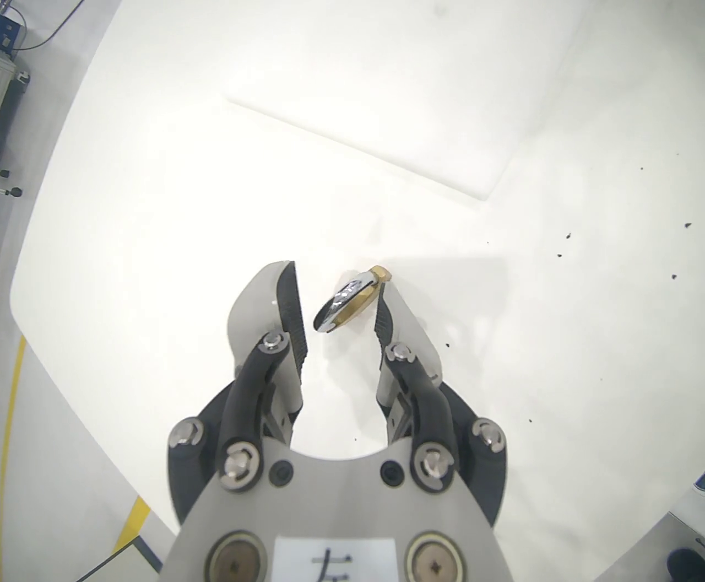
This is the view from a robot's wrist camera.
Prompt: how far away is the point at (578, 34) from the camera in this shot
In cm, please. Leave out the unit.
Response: 12.9

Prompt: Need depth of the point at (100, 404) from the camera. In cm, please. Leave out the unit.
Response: 25.3

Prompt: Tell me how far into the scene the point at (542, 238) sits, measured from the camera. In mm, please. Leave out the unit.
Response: 142

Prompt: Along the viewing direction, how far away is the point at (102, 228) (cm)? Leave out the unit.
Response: 24.1

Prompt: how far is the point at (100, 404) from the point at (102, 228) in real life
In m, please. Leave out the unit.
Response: 0.178

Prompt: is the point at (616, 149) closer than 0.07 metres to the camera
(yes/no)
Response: No.

